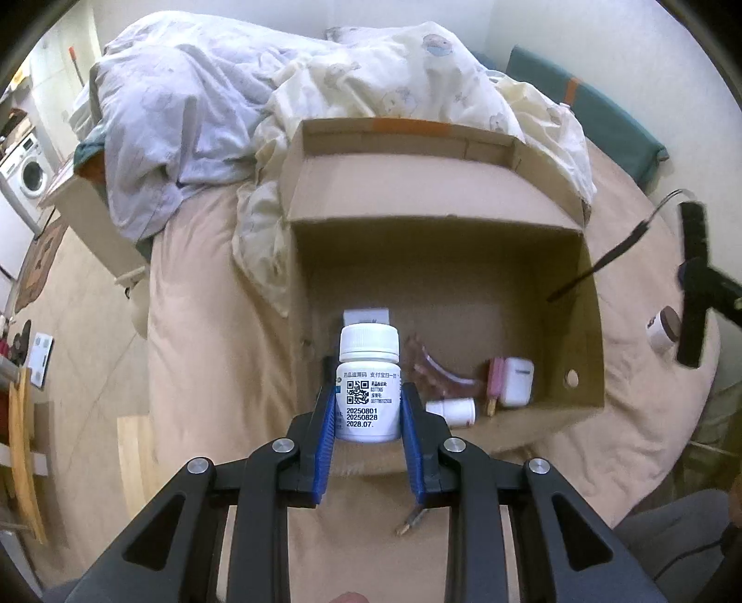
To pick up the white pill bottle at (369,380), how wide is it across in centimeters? 2.5 cm
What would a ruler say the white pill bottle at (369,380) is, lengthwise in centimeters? 4.6 cm
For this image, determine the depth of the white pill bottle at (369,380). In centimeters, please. 10.5 cm
